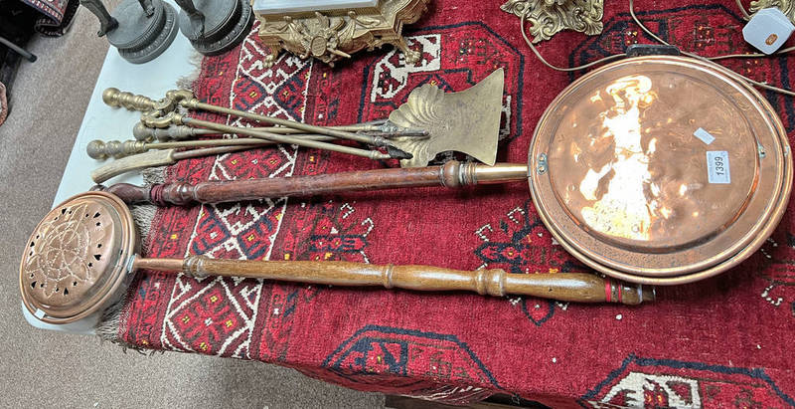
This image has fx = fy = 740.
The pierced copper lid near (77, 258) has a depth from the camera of forty-three inches.
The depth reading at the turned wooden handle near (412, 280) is thirty-eight inches.
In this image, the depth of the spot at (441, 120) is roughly forty-one inches.
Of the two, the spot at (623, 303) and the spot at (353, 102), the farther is the spot at (353, 102).
